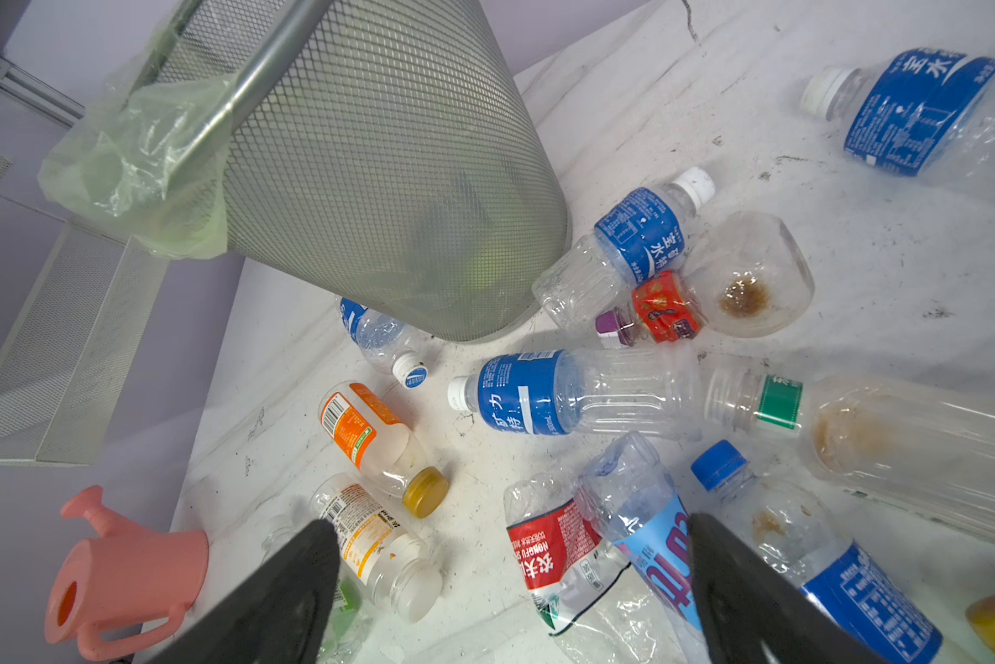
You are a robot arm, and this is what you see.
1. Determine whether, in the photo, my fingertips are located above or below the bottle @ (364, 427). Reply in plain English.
The fingertips appear below the bottle @ (364, 427) in the photo.
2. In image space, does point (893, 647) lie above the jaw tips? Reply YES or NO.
NO.
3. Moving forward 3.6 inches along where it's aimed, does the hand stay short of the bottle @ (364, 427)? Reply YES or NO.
YES.
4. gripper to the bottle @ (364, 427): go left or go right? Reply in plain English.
Confirmed: left.
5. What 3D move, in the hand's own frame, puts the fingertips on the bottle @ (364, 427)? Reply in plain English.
You'd move 5.4 inches to the left, 6.4 inches down and 8.7 inches forward.
